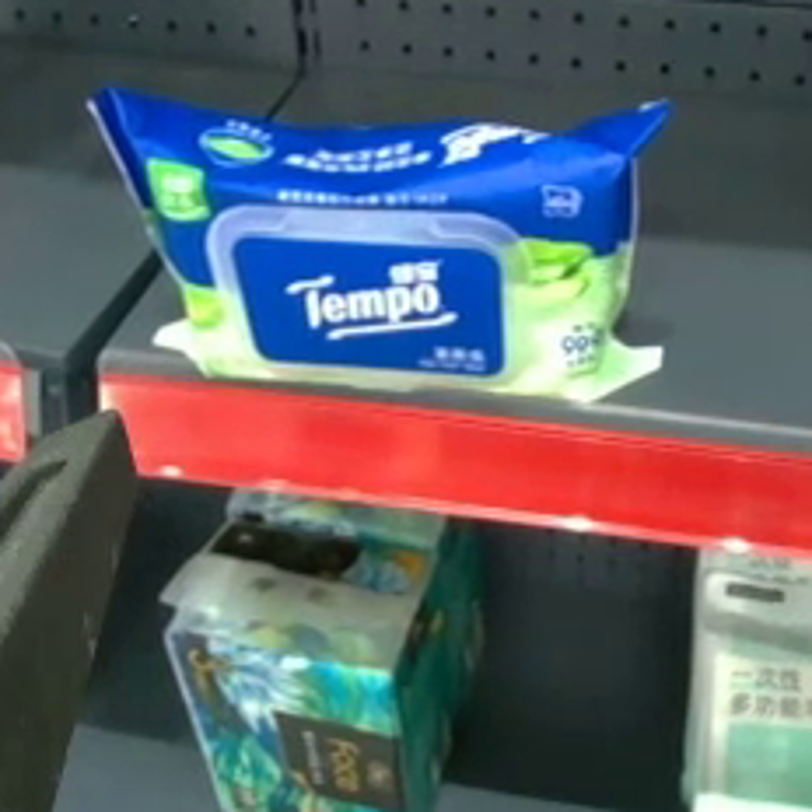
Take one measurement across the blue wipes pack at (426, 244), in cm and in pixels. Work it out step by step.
Physical size ≈ 16.5 cm
Edge pixels: (155, 238), (631, 250)
Size in the image = √((631 - 155)² + (250 - 238)²) = 476 px
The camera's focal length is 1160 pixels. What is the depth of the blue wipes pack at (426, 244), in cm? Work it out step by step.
Depth = focal length × physical size / size in the image = 1160 × 16.5 / 476 = 40.2 cm
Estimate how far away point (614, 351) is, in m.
0.449
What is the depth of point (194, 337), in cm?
43.5
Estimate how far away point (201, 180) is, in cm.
38.6
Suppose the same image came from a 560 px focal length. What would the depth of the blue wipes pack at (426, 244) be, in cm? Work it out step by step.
Depth = focal length × physical size / size in the image = 560 × 16.5 / 476 = 19.4 cm
